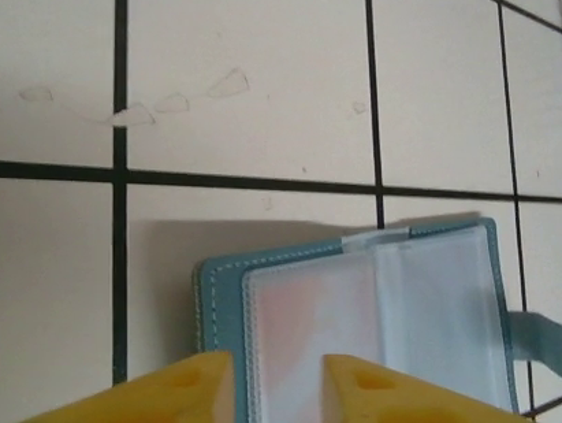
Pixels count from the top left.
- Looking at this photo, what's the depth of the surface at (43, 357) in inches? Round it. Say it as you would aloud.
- Five inches.
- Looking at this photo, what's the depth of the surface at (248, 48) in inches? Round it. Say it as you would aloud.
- Seven inches.
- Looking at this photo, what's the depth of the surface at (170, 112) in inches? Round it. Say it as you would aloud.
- Six inches.
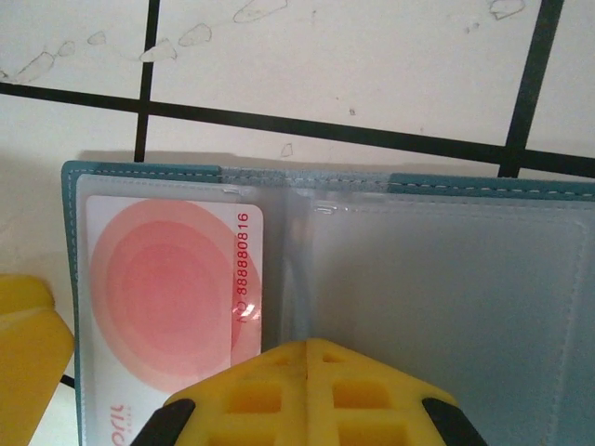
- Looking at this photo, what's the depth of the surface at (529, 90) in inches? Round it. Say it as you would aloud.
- Three inches.
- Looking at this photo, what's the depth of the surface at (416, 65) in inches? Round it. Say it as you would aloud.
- Three inches.
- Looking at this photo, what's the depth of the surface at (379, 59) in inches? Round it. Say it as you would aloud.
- Three inches.
